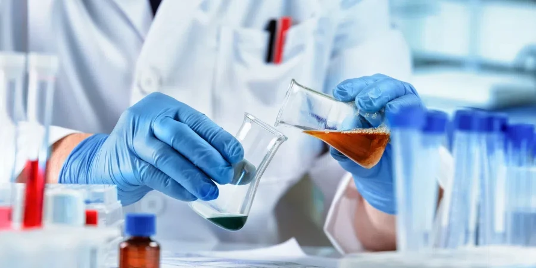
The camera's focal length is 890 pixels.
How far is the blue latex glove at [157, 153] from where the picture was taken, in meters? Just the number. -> 0.780
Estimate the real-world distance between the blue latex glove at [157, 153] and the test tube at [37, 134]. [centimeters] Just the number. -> 18.5
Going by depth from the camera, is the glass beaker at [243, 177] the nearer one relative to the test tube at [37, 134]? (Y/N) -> N.
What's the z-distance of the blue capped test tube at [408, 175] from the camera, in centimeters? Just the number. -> 61.2
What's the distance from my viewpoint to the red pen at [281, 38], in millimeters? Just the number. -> 1097
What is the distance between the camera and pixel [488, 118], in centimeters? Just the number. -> 64.4
